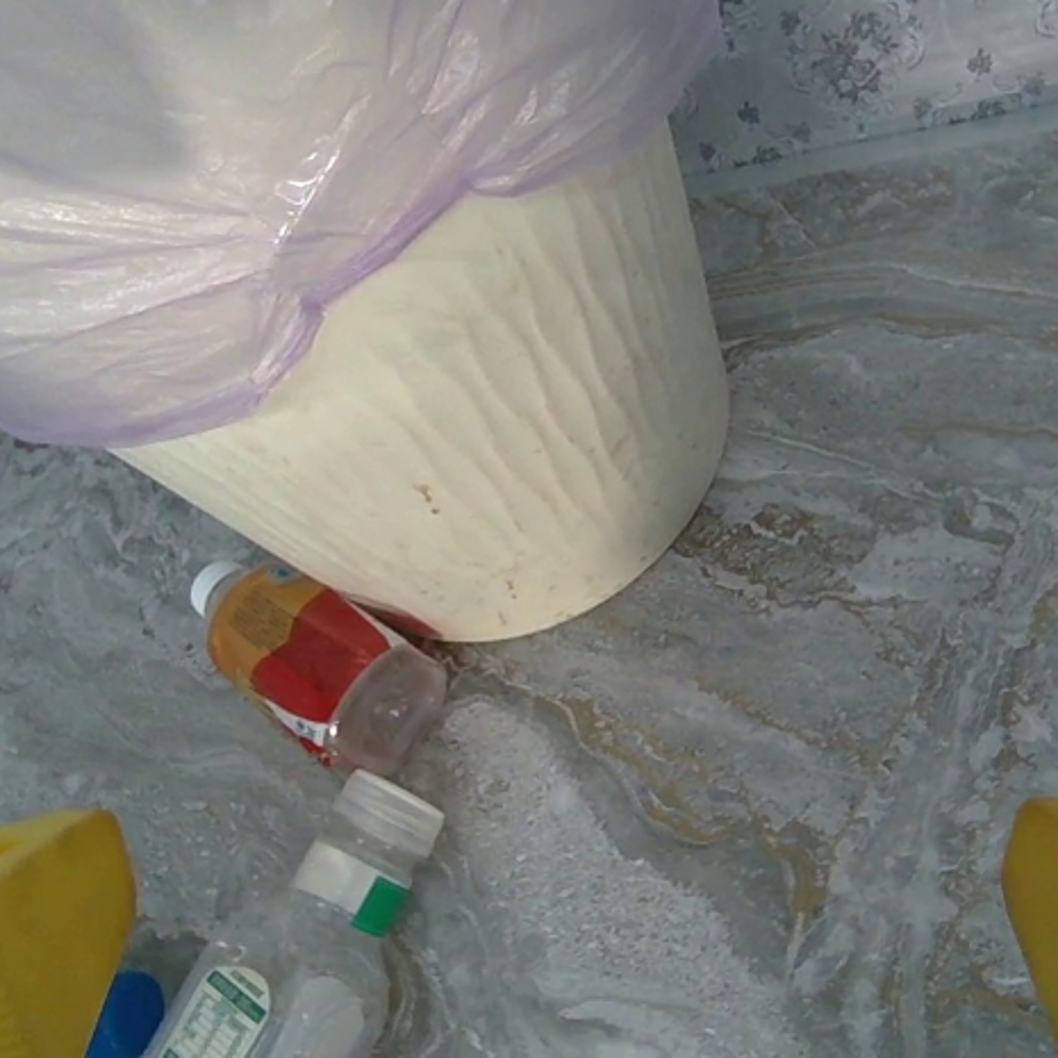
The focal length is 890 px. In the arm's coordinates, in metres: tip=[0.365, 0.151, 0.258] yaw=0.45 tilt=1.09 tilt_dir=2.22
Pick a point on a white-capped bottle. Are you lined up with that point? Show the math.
White-capped bottle: at (292, 984)
Going straight down, the gripper lands at: (849, 1031)
Error right in the picture ≈ -0.168 m
Error up in the picture ≈ 0.017 m
Picture right, in the arm's axes = (cos(yaw), sin(yaw)) = (cos(0.45), sin(0.45)) = (0.900, 0.435)
Picture up, in the arm's axes = (-sin(yaw), cos(yaw)) = (-0.435, 0.900)
Move = error right × picture right + error up × picture up = -0.168 × (0.900, 0.435) + 0.017 × (-0.435, 0.900) = (-0.159, -0.058) m
Goal = tip + move = (0.365, 0.151) + (-0.159, -0.058) = (0.206, 0.093) m
Length of the move = √((-0.159)² + (-0.058)²) = 0.169 m
Lined up (within 0.02 m)? 0.169 ≥ 0.02, so no
